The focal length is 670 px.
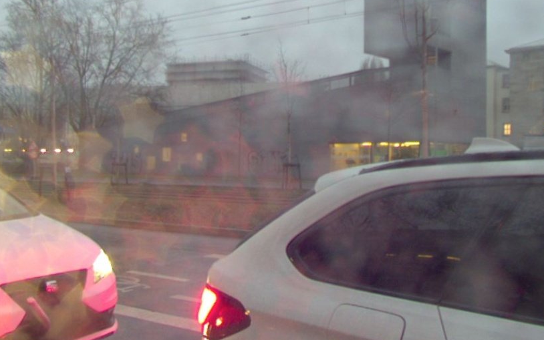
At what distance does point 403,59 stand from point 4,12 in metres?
49.2

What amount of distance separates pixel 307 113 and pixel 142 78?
111 feet

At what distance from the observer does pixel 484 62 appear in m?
49.7

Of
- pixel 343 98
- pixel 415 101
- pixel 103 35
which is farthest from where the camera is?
pixel 103 35

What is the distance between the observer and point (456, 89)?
46.0 metres

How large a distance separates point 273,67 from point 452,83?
890 inches

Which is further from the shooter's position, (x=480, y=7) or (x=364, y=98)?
(x=480, y=7)

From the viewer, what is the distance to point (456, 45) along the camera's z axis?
46.0 meters

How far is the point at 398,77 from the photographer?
4392 centimetres

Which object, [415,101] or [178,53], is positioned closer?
[415,101]

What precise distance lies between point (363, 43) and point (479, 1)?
33.4ft

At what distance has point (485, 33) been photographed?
163 ft

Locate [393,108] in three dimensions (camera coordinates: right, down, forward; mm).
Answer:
(7967, -3957, 44207)

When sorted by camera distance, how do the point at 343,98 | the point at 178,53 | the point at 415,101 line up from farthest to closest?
the point at 178,53 → the point at 343,98 → the point at 415,101

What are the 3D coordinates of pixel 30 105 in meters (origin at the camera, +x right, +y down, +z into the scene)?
(-22.05, -5.67, 59.49)

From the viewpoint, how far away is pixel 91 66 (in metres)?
72.3

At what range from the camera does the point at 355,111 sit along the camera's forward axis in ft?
151

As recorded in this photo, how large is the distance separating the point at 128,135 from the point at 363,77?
25.8 m

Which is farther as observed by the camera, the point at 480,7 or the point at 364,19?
the point at 480,7

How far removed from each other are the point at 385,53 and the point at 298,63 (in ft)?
66.2

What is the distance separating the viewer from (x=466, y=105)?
47.2 m

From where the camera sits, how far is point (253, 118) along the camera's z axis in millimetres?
51982

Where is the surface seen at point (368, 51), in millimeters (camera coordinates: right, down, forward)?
(6490, -7805, 45305)
